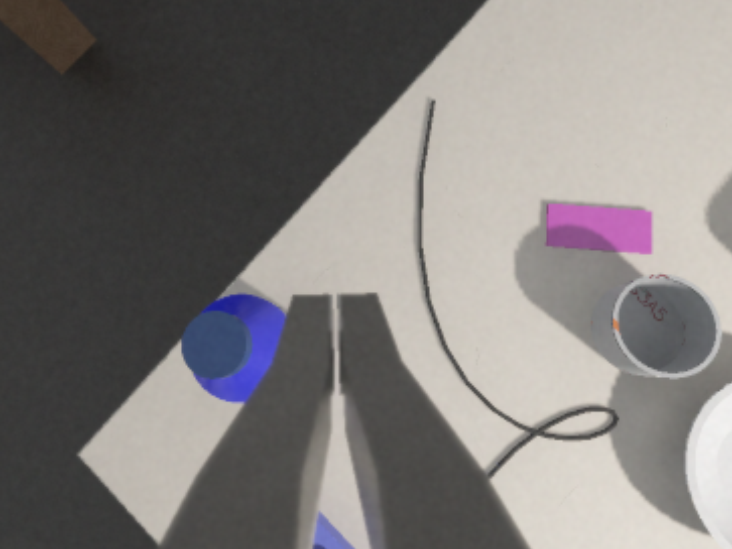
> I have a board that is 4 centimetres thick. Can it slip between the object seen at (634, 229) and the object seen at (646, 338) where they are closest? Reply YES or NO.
NO
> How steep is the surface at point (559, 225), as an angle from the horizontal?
roughly 1 deg
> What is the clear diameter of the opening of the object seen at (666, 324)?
roughly 6 centimetres
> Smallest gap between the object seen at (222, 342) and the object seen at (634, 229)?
roughly 18 centimetres
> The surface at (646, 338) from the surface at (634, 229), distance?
roughly 7 centimetres
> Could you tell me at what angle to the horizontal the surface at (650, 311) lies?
roughly 0 deg
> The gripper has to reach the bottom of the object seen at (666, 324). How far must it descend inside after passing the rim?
roughly 4 centimetres
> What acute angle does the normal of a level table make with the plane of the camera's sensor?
roughly 82 deg
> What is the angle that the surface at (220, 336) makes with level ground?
roughly 0 deg
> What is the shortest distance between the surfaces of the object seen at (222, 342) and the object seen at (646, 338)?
roughly 19 centimetres
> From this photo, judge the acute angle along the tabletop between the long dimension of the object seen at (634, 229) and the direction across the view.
roughly 5 deg
